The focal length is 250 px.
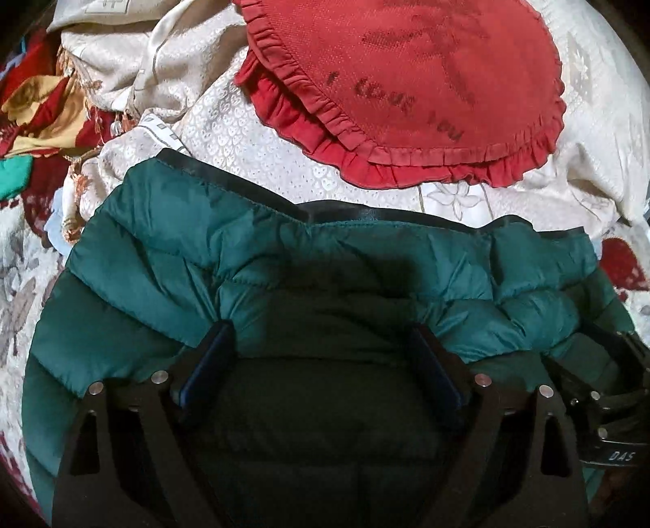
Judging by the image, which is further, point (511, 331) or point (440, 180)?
point (440, 180)

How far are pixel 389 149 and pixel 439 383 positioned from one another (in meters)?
0.203

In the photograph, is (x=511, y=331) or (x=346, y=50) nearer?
(x=511, y=331)

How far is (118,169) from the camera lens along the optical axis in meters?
0.152

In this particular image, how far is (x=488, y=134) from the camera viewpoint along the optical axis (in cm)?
19.0

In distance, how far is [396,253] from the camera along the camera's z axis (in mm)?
116

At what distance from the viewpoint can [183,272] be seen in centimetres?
10.8

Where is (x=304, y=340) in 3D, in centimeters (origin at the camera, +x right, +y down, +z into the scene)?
(-0.7, 3.0, 9.9)

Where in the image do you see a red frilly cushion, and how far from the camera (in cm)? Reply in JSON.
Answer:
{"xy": [406, 81], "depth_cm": 15.9}

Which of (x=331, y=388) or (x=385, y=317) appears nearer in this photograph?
(x=331, y=388)

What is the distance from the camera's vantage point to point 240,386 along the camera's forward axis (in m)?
0.080

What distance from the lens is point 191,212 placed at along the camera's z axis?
0.355 ft

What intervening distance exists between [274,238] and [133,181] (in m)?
0.091

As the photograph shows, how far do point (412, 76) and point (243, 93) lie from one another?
6.64 inches

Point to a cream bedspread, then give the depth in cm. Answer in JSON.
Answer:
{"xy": [252, 134], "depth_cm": 21.4}

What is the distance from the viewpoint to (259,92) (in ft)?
0.651

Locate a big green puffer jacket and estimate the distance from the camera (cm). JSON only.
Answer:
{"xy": [170, 243], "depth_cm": 10.9}

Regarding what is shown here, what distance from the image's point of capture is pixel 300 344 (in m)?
0.098

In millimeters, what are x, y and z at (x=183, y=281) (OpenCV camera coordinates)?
(-65, 7, 106)
